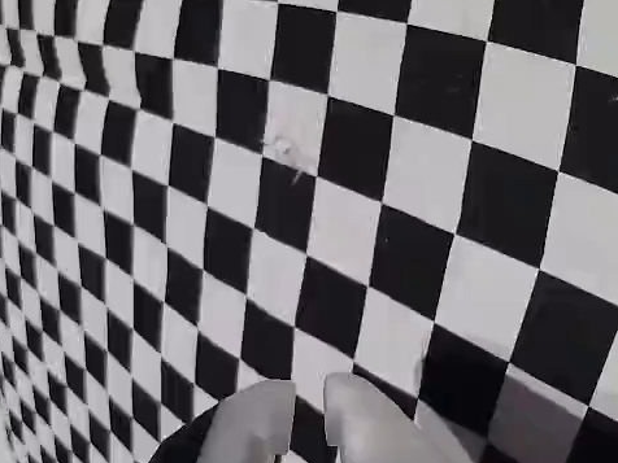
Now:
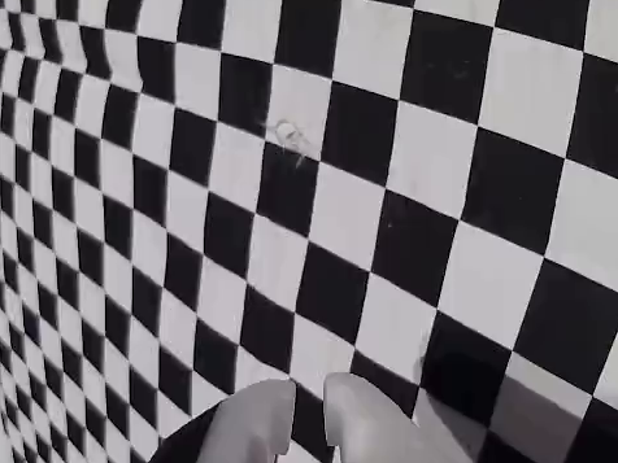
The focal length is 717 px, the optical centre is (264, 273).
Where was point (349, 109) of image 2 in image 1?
[346, 125]
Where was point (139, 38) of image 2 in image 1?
[137, 54]
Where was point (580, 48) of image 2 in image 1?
[573, 61]
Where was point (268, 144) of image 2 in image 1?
[265, 160]
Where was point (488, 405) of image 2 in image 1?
[486, 415]
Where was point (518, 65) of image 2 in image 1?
[512, 79]
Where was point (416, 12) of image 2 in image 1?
[409, 27]
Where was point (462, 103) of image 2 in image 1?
[457, 117]
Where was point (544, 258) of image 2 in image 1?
[539, 271]
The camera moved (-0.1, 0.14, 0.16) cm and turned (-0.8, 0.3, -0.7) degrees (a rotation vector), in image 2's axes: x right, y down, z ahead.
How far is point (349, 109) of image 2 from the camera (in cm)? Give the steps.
Match in image 1: (346, 125)
Lens distortion: small
Corrected for the turn = (346, 125) rotated by (0.8, -0.3, 0.7) degrees = (344, 116)
Shift in y = 116 - 109 = 7 px, too small to triangulate
Estimated depth ~ 15.5 cm
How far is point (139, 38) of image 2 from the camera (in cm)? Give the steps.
Match in image 1: (137, 54)
Lens distortion: too large to triangulate
Estimated depth ~ 20.8 cm
